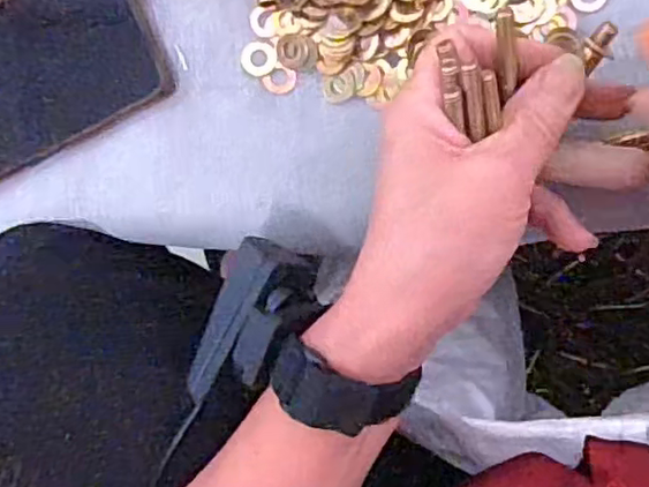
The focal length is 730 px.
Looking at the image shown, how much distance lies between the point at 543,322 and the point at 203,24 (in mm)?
434

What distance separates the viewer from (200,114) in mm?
359

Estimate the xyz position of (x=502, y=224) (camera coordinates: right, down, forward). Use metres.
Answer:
(0.066, -0.007, 0.266)

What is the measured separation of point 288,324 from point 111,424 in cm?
41.9

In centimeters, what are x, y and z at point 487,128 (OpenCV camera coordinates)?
(6.3, -4.4, 27.7)

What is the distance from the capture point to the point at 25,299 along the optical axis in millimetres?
607

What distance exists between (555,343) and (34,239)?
0.45 m

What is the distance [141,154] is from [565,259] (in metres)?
0.42

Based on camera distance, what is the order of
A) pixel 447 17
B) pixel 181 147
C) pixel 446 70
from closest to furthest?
pixel 446 70 → pixel 447 17 → pixel 181 147

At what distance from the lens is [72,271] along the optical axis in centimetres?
63.4

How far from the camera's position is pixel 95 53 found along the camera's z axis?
1.203ft

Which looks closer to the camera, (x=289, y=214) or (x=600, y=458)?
(x=600, y=458)

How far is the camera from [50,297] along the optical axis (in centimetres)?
62.0

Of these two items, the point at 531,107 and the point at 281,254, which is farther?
the point at 281,254

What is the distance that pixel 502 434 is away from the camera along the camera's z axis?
13.34 inches

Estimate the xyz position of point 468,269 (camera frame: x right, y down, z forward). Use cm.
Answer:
(5.4, 1.0, 26.9)

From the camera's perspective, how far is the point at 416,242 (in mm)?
268

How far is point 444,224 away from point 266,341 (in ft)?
0.29

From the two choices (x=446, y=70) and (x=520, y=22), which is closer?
(x=446, y=70)

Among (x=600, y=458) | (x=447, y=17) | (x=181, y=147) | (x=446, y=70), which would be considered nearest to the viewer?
(x=446, y=70)

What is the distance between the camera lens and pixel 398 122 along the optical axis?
280 millimetres

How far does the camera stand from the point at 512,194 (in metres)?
0.26

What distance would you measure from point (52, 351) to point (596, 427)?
451mm
